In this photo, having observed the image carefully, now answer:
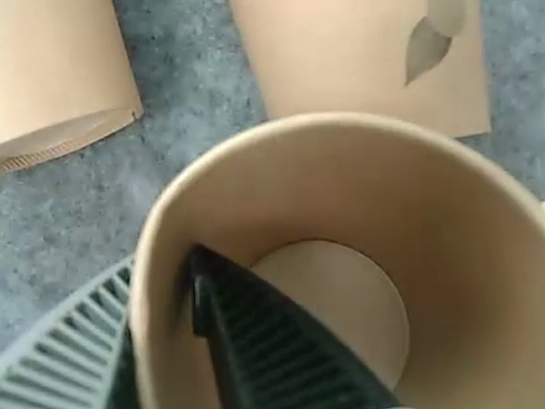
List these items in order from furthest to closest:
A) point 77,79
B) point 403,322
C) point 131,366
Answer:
point 403,322 > point 77,79 > point 131,366

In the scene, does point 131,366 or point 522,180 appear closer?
point 131,366

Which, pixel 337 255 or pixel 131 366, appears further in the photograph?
pixel 337 255

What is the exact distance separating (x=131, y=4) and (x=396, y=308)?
0.123 metres

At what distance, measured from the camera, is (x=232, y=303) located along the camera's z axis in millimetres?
109

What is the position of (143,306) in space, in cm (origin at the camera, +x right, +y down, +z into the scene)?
(-2.3, 1.8, 10.5)

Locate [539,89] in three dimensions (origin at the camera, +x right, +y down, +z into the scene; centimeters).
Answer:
(8.5, -3.7, 19.2)

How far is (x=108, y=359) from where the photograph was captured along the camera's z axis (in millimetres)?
92

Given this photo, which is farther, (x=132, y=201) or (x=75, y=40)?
(x=132, y=201)

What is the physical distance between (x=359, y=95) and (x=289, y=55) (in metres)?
0.019

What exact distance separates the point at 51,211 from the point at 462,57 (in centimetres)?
12.0

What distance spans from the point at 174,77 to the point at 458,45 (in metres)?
0.088

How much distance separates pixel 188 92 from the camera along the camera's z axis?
18.0 centimetres

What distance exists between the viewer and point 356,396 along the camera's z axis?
8.7cm

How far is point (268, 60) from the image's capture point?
0.139 m

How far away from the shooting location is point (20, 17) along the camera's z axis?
0.389ft

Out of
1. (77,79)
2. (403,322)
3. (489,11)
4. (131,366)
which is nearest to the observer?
(131,366)

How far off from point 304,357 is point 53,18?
8.8cm

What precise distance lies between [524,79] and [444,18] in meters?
0.079

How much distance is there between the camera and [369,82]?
12.6cm

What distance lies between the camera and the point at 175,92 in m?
0.179

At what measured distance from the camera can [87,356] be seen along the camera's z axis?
0.306 feet

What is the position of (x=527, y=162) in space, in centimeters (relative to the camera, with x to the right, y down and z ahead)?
(7.9, -1.3, 18.9)
